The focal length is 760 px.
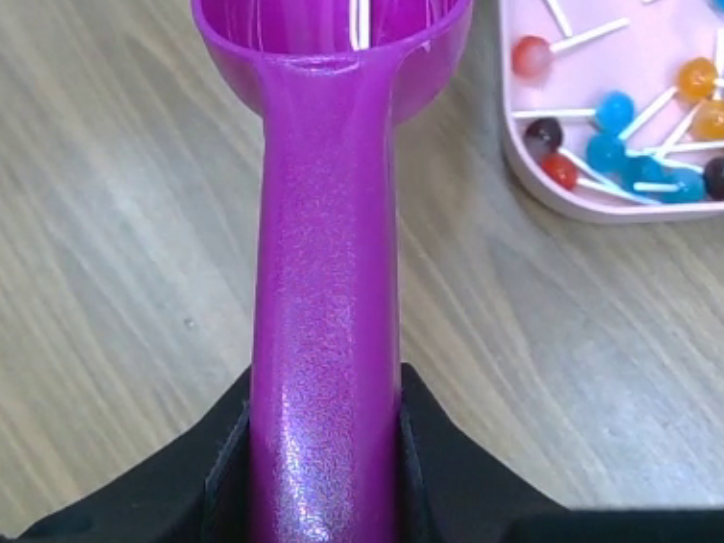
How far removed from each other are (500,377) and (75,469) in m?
0.170

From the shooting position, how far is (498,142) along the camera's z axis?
0.929 ft

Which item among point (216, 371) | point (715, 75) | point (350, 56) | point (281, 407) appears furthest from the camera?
point (216, 371)

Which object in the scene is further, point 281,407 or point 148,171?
point 148,171

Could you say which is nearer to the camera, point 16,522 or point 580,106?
point 580,106

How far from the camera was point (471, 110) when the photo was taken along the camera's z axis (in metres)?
0.285

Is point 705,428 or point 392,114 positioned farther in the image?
point 705,428

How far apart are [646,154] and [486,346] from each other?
8.9 cm

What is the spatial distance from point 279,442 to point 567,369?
19.0 cm

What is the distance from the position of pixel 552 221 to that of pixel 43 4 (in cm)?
22.4

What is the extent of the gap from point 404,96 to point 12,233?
8.87 inches

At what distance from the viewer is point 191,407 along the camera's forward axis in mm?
292

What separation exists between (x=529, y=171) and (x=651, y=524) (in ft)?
0.737

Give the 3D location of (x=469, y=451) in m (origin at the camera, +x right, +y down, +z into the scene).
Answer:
(0.014, 0.024, 0.098)

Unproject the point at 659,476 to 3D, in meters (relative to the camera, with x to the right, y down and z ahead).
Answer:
(0.107, 0.074, 0.268)

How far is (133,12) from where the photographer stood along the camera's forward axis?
1.002 ft

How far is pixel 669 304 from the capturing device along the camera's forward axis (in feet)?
0.890

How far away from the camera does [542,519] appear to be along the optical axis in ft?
0.117

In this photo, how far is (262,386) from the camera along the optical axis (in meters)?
0.111

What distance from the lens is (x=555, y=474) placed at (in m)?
0.273

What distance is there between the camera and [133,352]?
0.297 m

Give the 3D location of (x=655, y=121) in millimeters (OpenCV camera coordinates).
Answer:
(106, -54, 271)

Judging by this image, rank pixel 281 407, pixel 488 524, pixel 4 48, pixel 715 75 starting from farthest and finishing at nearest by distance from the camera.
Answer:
pixel 4 48 > pixel 715 75 > pixel 281 407 > pixel 488 524
